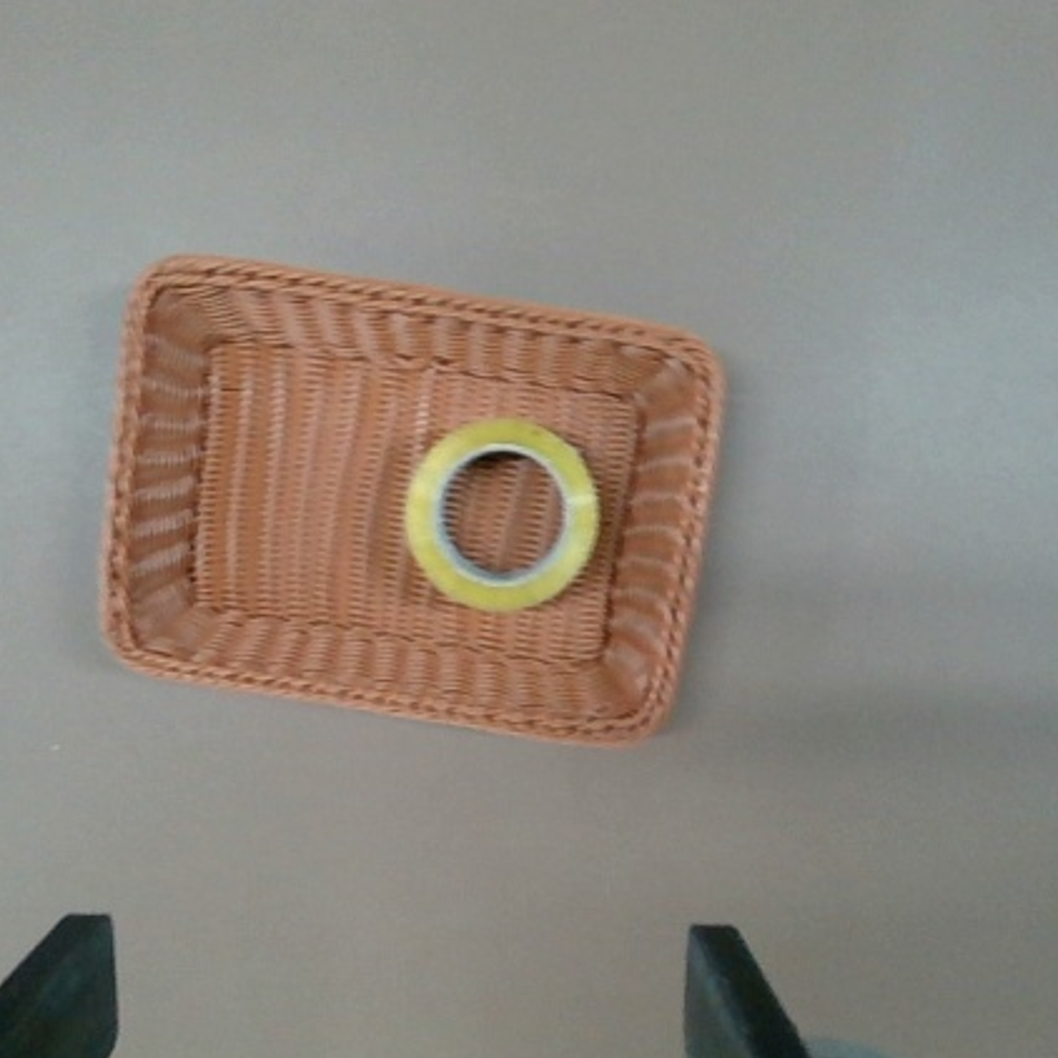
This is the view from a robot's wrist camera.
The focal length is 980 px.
Q: What's the minimum gripper opening that fits around the tape in inches? Return JSON.
A: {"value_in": 4.5}
Q: Give me the range from the camera to the basket. I need it in inches. Return JSON.
A: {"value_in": 23.3}
